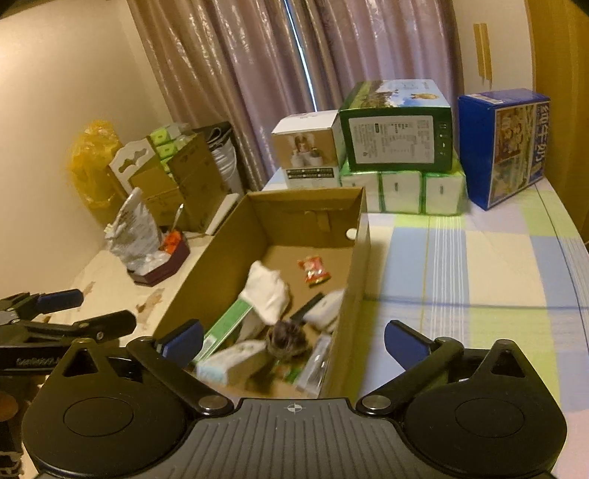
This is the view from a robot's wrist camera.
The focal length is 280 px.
(1) Check whether the distance from the camera to the spot at pixel (x=483, y=160) exceeds 800 millimetres. True or false?
Solution: false
(2) The spot at pixel (x=169, y=189) or the spot at pixel (x=299, y=77), farther from camera?
Solution: spot at pixel (x=299, y=77)
(3) Depth-wise, the spot at pixel (x=93, y=90) or the spot at pixel (x=357, y=307): which comes first?
Solution: spot at pixel (x=357, y=307)
(4) How far would I have to move to get from the spot at pixel (x=169, y=189) to the spot at pixel (x=93, y=90) in a straight line in mm?
Solution: 981
(5) What's the as-the-crow-flies distance from the spot at pixel (x=483, y=160) to the spot at pixel (x=299, y=77) in mm?
Solution: 1207
